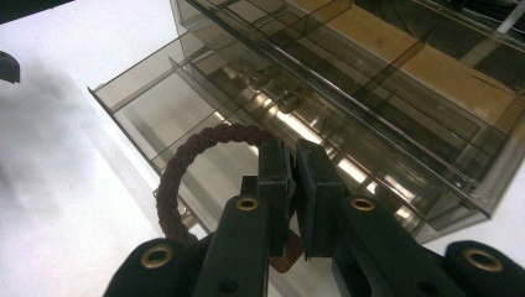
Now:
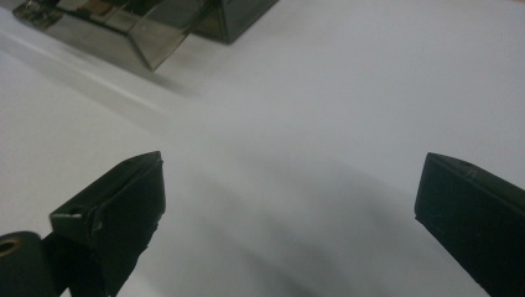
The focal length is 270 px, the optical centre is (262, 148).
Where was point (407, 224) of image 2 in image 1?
out of view
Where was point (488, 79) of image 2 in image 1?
out of view
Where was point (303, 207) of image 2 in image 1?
out of view
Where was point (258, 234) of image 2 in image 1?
out of view
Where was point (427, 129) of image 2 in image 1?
out of view
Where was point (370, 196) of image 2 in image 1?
out of view
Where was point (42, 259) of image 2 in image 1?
on the gripper
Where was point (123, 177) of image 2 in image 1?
on the gripper
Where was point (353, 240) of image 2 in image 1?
out of view
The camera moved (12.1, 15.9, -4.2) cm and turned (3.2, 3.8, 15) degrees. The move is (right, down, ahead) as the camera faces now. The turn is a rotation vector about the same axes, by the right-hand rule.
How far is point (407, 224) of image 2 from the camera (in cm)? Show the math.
Match in image 1: out of view, so can't triangulate
Depth ≈ 14.2 cm
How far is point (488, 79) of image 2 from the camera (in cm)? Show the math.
Match in image 1: out of view, so can't triangulate
Depth ≈ 19.9 cm
